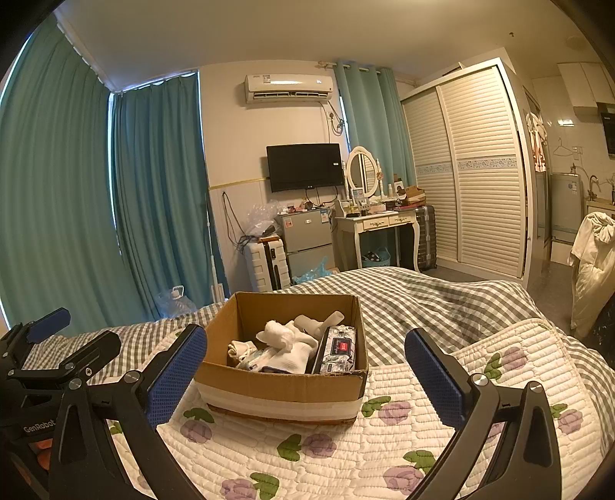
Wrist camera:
Is it more than 10 ft from the camera to the spot at pixel (501, 182)?
=> no
camera to the white suitcase distance pls
Measure in feet. Tell me briefly.
=> Roughly 5.8 ft.
What's the range from the camera to the dark patterned wipes pack? Measure in feet. Tell me briefly.
=> Around 0.9 ft.
How much distance lies between the spot at pixel (353, 267) and the spot at pixel (501, 254), point to point? Measure in feet. Tell me briefly.
=> roughly 4.7 ft
